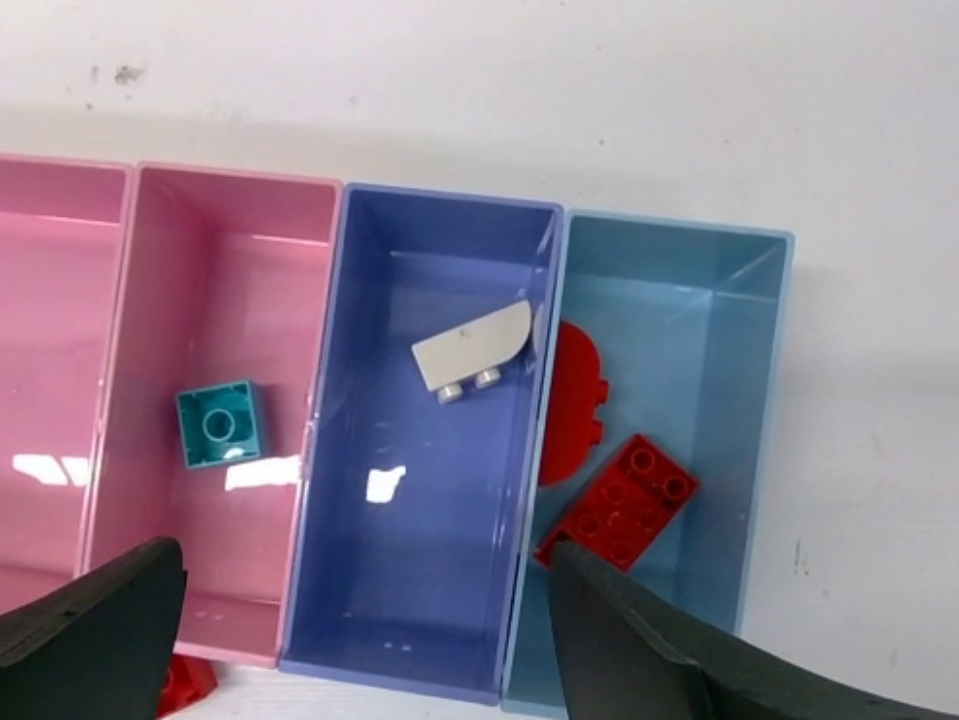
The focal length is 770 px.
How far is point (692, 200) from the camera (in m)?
0.32
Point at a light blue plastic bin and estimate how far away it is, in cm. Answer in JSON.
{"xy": [678, 301], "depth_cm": 31.3}
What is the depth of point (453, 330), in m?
0.29
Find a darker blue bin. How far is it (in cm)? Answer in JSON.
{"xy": [416, 495], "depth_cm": 32.2}
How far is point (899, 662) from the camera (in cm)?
30.7
